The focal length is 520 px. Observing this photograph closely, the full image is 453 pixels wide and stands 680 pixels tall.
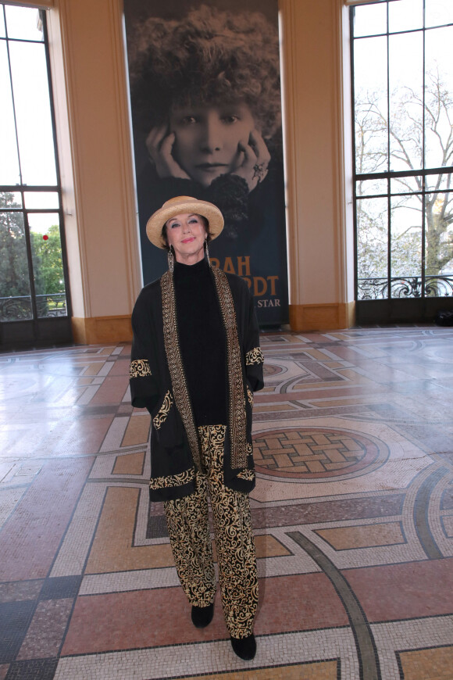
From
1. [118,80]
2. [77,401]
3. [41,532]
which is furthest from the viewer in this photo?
[118,80]

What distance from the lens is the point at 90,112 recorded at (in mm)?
8875

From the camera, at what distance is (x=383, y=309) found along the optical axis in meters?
10.2

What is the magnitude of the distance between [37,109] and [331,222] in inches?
220

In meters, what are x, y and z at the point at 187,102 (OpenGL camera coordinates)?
(-0.69, 4.16, -9.16)

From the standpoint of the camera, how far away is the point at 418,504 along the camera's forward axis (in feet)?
9.34

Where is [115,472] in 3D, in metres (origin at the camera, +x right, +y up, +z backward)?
(-0.75, -0.89, -3.52)

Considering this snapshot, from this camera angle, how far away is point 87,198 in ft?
29.5

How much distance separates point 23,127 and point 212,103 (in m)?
3.32

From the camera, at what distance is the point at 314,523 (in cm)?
270

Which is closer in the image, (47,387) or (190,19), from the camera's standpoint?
(47,387)

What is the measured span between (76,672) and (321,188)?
8.85 metres

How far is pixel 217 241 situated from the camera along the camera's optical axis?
31.2 ft

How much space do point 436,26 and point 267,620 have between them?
425 inches

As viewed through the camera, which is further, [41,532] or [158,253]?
[158,253]

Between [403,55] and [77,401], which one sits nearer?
[77,401]

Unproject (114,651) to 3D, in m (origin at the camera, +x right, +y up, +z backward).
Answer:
(-0.41, -1.13, -1.90)

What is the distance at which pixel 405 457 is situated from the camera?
349 cm

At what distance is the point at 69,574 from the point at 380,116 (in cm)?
978

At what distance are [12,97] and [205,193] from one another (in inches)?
145

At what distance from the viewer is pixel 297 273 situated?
381 inches

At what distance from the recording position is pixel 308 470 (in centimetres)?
337

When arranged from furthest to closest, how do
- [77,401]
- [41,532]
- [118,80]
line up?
1. [118,80]
2. [77,401]
3. [41,532]
